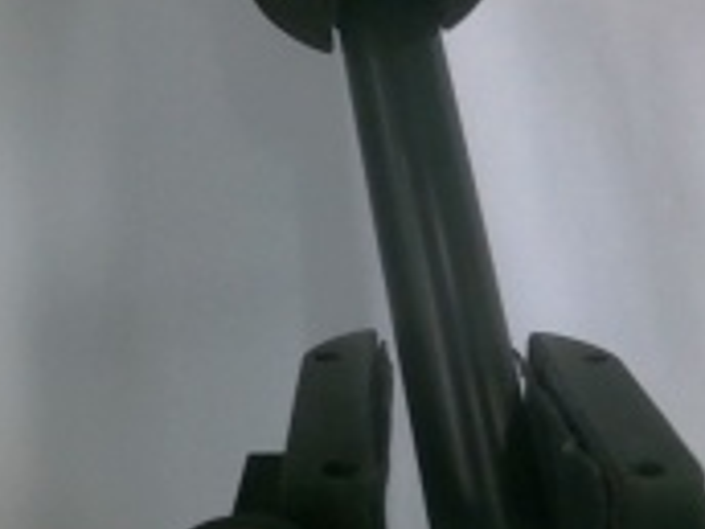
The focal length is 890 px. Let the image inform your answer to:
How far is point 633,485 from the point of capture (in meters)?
0.07

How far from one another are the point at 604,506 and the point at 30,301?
134 millimetres

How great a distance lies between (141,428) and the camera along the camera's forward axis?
6.51 inches

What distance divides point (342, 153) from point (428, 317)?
90 millimetres

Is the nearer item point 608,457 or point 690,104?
point 608,457

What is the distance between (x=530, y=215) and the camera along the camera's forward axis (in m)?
0.16

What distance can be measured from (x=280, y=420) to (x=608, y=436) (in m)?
0.10

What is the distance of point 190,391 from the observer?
0.17m

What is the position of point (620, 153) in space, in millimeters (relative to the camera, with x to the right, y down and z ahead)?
(49, -20, 164)

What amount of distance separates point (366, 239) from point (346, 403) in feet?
0.28

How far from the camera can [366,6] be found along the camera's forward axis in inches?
4.03

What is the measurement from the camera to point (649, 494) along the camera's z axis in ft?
0.21

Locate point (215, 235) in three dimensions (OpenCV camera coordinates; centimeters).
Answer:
(-2.6, -0.5, 17.2)

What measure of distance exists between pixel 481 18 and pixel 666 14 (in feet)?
0.11

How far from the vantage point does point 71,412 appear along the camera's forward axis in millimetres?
168

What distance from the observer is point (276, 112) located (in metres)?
0.17

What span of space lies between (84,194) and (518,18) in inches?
3.55

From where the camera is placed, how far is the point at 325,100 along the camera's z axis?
17.4cm

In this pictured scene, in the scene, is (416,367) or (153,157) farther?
(153,157)

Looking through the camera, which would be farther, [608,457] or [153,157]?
[153,157]

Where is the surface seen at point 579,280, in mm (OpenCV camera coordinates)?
(41, 3, 160)
